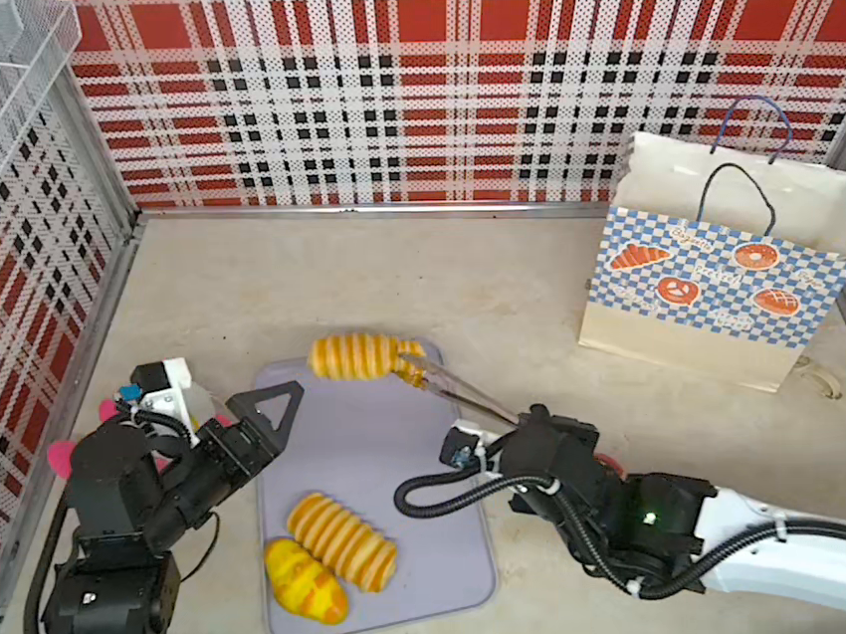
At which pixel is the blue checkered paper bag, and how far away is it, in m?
(721, 257), 0.865 m
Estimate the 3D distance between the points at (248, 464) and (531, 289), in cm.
59.9
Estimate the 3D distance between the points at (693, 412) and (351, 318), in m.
0.508
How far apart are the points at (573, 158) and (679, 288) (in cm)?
38.6
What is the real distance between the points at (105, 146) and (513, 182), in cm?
66.6
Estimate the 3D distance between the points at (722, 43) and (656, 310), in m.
0.404
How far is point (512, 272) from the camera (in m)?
1.165
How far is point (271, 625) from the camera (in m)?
0.818
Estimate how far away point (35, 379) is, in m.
1.015
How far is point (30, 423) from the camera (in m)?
0.994
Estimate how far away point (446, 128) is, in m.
1.172
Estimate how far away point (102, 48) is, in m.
1.031
